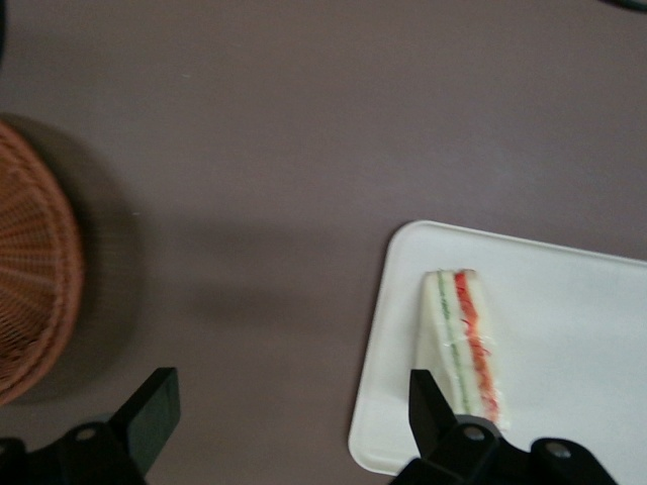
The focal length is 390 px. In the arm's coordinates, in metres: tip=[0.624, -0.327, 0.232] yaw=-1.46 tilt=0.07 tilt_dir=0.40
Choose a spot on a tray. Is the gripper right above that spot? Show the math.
Tray: at (566, 334)
Where the gripper would land: (317, 278)
Gap right in the image ≈ 0.248 m
Gap up in the image ≈ -0.059 m
Image right, in the arm's axes = (cos(yaw), sin(yaw)) = (cos(-1.46), sin(-1.46)) = (0.111, -0.994)
Image up, in the arm's axes = (-sin(yaw), cos(yaw)) = (0.994, 0.111)
Move = gap right × image right + gap up × image up = 0.248 × (0.111, -0.994) + (-0.059) × (0.994, 0.111) = (-0.031, -0.253) m
Goal = tip + move = (0.624, -0.327) + (-0.031, -0.253) = (0.593, -0.580) m
Distance to move = √((-0.031)² + (-0.253)²) = 0.255 m
Lined up (within 0.02 m)? 0.255 ≥ 0.02, so no
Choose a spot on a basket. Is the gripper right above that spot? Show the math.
Basket: at (30, 284)
Where the gripper would land: (317, 278)
Gap right in the image ≈ -0.279 m
Gap up in the image ≈ -0.002 m
Image right, in the arm's axes = (cos(yaw), sin(yaw)) = (cos(-1.46), sin(-1.46)) = (0.111, -0.994)
Image up, in the arm's axes = (-sin(yaw), cos(yaw)) = (0.994, 0.111)
Move = gap right × image right + gap up × image up = -0.279 × (0.111, -0.994) + (-0.002) × (0.994, 0.111) = (-0.033, 0.277) m
Goal = tip + move = (0.624, -0.327) + (-0.033, 0.277) = (0.591, -0.050) m
Distance to move = √((-0.033)² + 0.277²) = 0.279 m
Lined up (within 0.02 m)? 0.279 ≥ 0.02, so no
